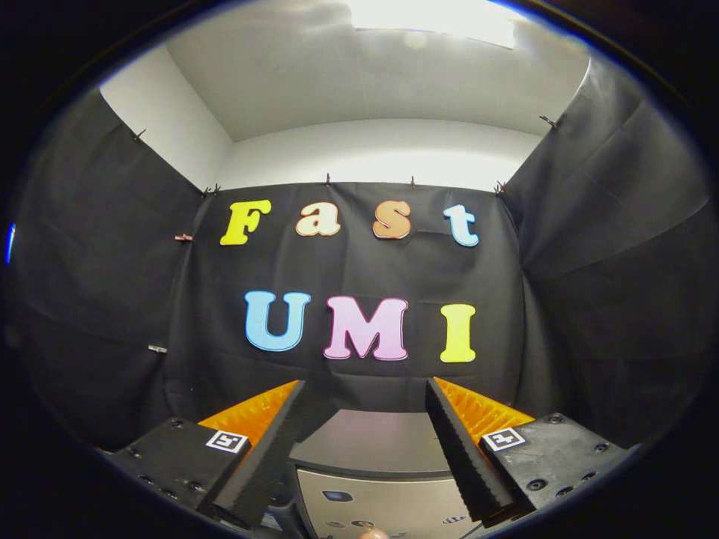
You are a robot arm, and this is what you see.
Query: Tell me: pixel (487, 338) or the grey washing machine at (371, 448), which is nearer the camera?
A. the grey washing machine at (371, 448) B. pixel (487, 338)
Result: A.
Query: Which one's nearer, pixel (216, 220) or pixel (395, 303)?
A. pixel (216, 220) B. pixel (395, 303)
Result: B.
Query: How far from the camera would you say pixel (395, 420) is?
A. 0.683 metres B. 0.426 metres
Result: B.
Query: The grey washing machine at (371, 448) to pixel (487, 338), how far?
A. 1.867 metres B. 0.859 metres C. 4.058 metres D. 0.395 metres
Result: B.
